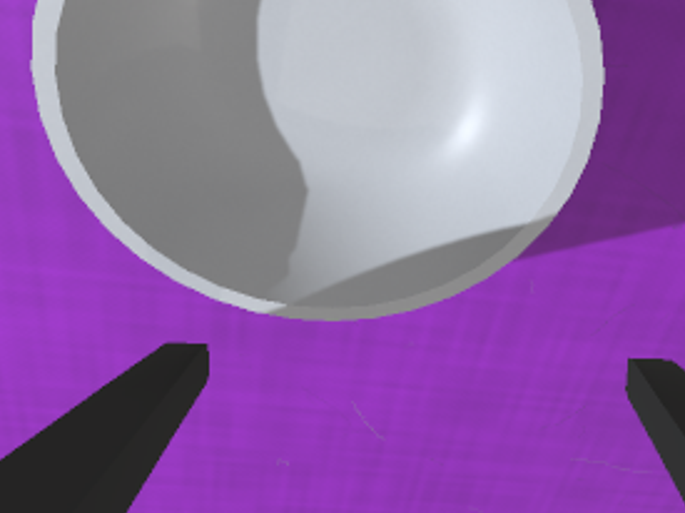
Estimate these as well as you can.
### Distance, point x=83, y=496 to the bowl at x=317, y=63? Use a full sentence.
A string stretched from point x=83, y=496 to the bowl at x=317, y=63 would measure 2.7 inches.

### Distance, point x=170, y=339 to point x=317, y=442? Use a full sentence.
A string stretched from point x=170, y=339 to point x=317, y=442 would measure 1.8 inches.

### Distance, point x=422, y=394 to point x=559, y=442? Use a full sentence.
A string stretched from point x=422, y=394 to point x=559, y=442 would measure 1.6 inches.

